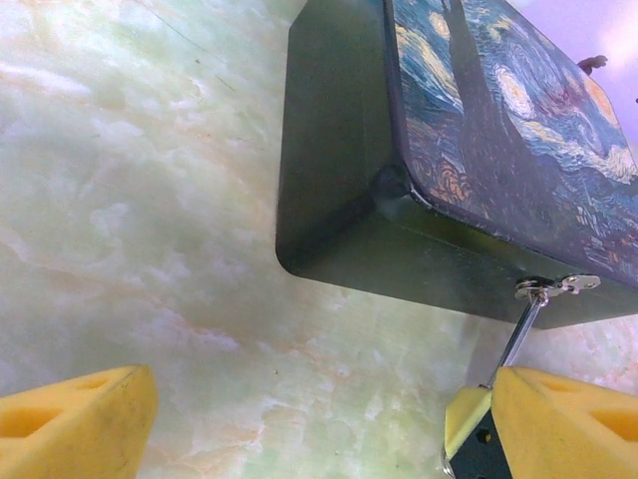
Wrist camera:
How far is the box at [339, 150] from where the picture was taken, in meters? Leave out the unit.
0.16

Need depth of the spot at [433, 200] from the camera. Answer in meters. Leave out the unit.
0.12

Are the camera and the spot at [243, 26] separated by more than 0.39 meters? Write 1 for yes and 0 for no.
0

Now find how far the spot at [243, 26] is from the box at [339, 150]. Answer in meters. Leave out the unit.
0.13

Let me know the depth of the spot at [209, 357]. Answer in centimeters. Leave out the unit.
15

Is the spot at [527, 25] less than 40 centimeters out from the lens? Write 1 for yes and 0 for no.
1

